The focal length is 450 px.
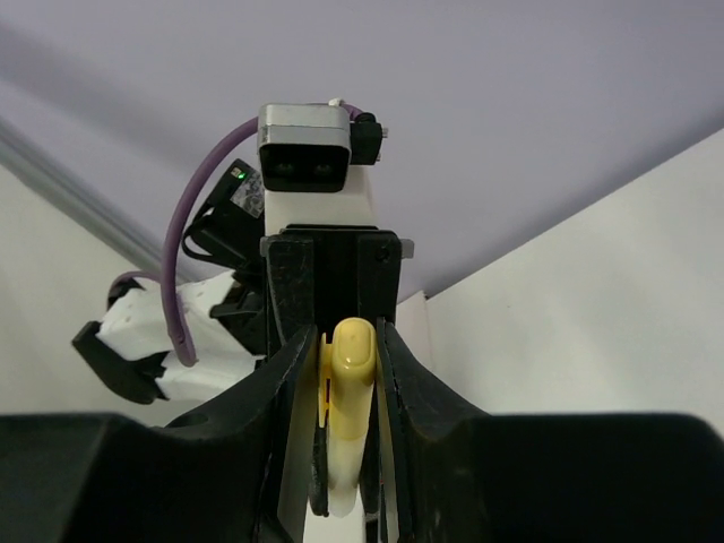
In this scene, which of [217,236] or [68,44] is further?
[68,44]

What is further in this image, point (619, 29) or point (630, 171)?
point (630, 171)

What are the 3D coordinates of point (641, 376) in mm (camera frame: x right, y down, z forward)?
(259, 95, 413)

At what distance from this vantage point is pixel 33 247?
0.650 metres

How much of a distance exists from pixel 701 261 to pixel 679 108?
0.733 ft

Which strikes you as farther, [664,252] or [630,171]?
[630,171]

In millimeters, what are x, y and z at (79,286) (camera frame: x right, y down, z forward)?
(-443, 19, 690)

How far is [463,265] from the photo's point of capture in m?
0.725

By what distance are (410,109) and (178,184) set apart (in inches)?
13.66

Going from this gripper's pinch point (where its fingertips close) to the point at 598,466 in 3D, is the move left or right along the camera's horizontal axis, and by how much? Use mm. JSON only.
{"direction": "right", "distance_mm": 22}

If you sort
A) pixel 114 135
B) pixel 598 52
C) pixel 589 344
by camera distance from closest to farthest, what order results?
pixel 589 344, pixel 598 52, pixel 114 135

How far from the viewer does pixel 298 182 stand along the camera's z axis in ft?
0.724

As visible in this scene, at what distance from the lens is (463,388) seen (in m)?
0.547

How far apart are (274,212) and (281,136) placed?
4.2cm

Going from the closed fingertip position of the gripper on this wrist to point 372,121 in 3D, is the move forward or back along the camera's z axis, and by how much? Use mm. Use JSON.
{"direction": "forward", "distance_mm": 63}

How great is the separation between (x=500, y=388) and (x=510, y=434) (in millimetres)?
513

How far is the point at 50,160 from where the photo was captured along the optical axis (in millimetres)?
625

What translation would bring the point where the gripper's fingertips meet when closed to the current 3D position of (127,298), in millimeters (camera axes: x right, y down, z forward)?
(-234, 4, 299)

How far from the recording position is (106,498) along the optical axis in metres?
0.031

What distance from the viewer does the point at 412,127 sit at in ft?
1.928

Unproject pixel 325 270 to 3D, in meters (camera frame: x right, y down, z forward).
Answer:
(-0.018, -0.002, 0.213)

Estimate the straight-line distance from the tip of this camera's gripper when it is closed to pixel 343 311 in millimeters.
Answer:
65

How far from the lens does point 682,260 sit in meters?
0.460

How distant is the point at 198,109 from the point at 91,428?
0.617m

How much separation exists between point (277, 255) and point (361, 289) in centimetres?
4.2

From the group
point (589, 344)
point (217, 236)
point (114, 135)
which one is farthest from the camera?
point (114, 135)

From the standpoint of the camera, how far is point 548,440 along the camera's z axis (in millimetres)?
32
